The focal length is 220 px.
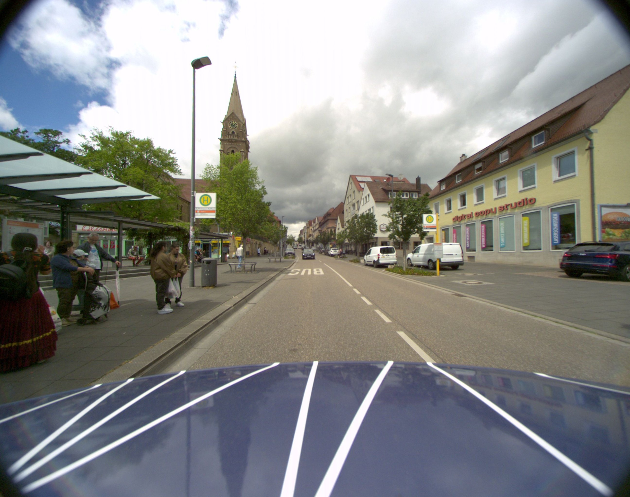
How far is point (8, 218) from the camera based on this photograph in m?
9.29

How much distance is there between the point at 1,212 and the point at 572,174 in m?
27.6

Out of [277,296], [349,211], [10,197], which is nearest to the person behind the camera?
[10,197]

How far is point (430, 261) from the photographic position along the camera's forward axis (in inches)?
590

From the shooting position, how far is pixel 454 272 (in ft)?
44.2

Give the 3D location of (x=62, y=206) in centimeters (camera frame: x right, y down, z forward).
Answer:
(-495, -86, 432)

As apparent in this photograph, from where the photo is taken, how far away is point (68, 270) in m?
4.02

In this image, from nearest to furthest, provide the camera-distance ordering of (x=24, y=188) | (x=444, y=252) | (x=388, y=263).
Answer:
1. (x=24, y=188)
2. (x=444, y=252)
3. (x=388, y=263)

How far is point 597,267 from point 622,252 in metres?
0.94

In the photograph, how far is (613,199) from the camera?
11850 mm

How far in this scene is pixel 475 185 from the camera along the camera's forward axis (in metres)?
19.9

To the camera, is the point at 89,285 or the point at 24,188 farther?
the point at 89,285

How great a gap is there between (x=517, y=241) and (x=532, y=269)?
11.5 feet

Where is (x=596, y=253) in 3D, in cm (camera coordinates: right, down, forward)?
(1120, 12, 884)

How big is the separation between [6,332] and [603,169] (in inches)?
853

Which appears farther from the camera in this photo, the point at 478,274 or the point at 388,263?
the point at 388,263

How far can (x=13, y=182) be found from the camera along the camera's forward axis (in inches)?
122

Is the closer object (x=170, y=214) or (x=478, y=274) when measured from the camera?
(x=478, y=274)

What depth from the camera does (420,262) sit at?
16128mm

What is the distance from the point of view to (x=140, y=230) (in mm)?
15006

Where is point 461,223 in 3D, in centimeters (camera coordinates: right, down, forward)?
(1423, -271, 2163)

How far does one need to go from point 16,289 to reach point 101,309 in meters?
1.78

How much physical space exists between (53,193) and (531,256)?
22.3 metres
